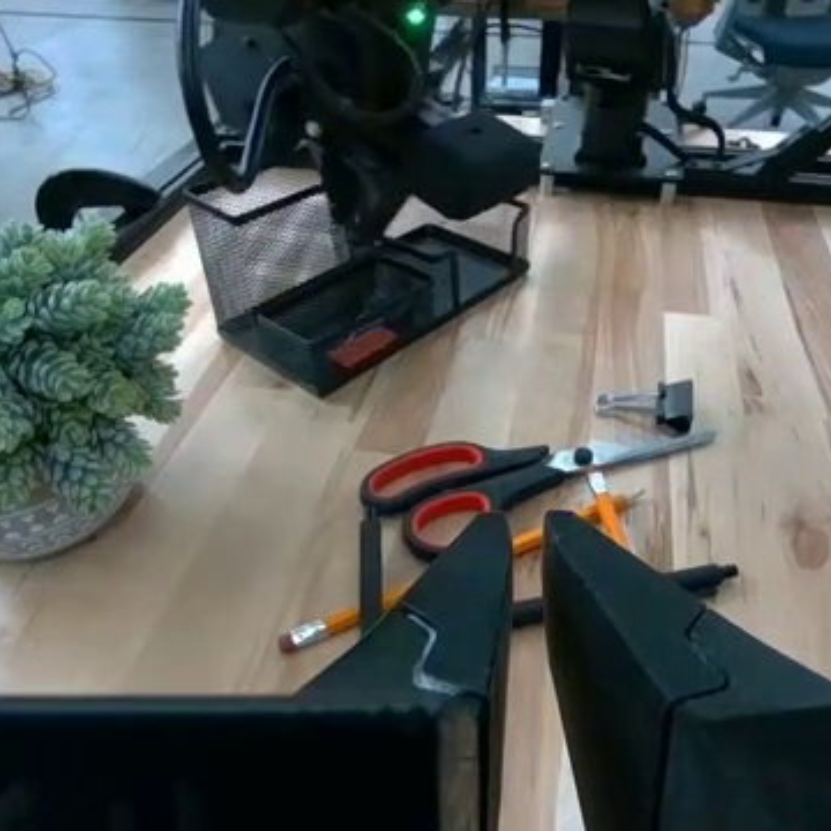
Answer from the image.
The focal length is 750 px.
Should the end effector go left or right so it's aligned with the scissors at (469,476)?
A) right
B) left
B
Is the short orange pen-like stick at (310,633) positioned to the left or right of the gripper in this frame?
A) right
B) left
B
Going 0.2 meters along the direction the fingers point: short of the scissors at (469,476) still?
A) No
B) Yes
B
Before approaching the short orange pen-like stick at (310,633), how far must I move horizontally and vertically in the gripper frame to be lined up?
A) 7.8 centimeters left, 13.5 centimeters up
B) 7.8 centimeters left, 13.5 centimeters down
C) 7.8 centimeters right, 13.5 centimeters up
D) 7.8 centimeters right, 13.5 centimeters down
B
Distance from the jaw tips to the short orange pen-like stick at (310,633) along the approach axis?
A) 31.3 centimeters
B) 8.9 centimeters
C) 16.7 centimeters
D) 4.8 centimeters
C
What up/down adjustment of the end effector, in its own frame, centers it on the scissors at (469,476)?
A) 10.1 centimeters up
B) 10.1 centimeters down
B
